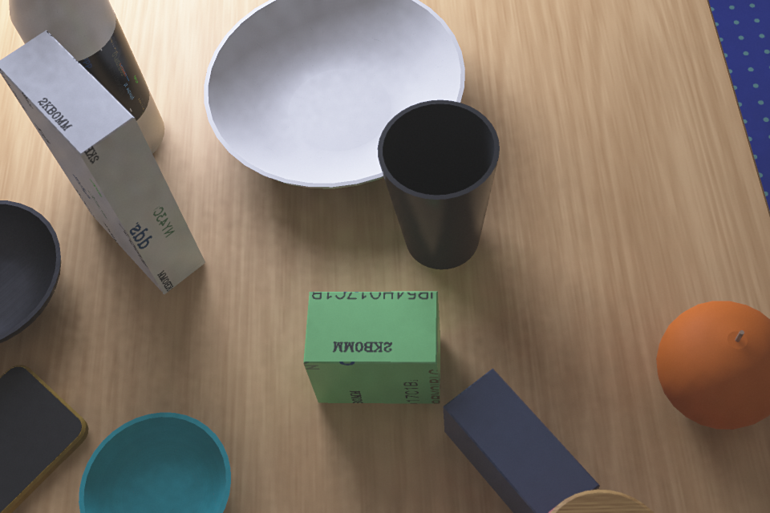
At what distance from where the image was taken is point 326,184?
638 millimetres

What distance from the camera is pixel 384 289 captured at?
0.641 meters

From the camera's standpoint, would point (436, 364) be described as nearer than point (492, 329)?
Yes

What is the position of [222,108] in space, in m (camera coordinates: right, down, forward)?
(-0.117, -0.107, 0.692)

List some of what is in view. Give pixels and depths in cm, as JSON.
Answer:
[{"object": "block", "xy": [512, 447], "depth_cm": 53.5}, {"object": "cup", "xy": [439, 166], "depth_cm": 63.0}]

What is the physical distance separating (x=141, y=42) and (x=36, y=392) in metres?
0.301

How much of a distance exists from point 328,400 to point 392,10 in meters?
0.306

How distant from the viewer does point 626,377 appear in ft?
1.962

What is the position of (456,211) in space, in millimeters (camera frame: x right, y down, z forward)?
(42, -27, 567)

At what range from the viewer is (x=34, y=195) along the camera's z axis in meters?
0.701

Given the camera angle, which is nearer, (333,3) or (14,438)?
(14,438)

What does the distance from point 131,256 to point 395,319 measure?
0.211 m

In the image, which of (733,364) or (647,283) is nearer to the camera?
(733,364)

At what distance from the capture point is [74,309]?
65.2cm

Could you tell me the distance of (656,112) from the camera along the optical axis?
69.5cm

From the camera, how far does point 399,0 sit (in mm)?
719

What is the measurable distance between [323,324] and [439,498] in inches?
4.93

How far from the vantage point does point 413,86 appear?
714 mm
